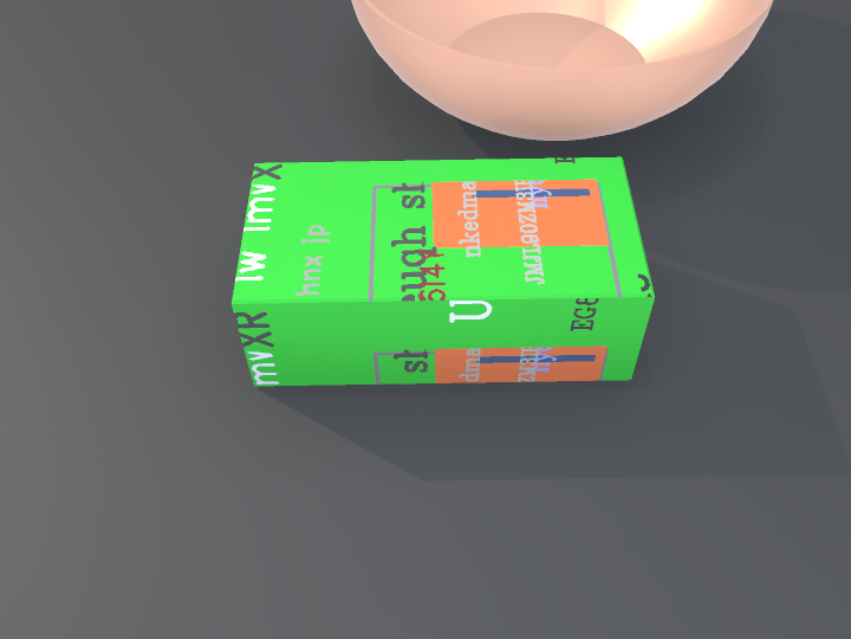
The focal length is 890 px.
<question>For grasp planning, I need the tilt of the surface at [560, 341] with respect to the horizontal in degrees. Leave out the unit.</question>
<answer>90</answer>
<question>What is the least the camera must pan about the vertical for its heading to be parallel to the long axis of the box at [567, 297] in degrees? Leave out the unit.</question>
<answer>90</answer>
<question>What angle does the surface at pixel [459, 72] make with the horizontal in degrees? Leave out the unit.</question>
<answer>84</answer>
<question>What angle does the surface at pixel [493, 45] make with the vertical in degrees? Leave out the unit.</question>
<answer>90</answer>
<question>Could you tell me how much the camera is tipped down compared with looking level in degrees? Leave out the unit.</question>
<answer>51</answer>
